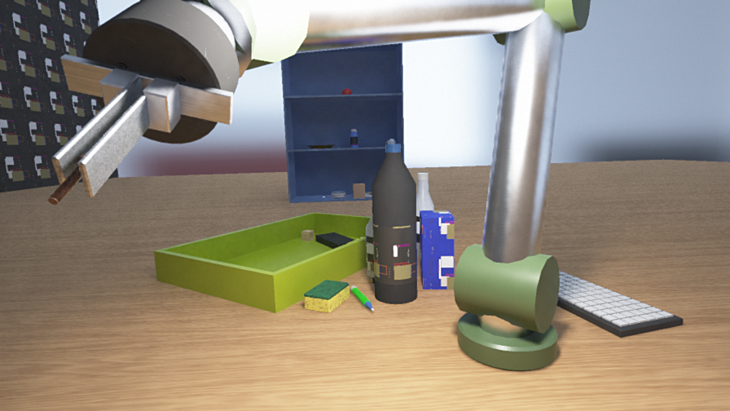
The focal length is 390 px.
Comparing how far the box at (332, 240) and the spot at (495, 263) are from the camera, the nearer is the spot at (495, 263).
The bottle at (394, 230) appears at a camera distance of 75.1 cm.
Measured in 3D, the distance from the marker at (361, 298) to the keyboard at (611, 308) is 44.5 cm.
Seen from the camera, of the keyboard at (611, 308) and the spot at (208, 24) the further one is the keyboard at (611, 308).
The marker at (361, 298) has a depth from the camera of 77.7 cm.
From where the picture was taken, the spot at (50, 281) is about 97.8 cm away.
